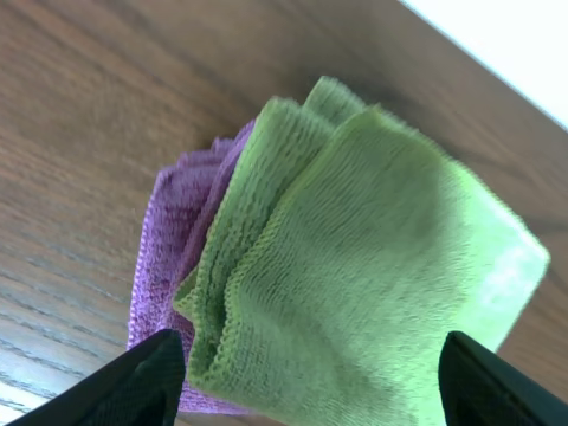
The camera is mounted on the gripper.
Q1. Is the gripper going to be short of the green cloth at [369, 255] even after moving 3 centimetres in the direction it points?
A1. Yes

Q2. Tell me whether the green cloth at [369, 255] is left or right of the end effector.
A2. Right

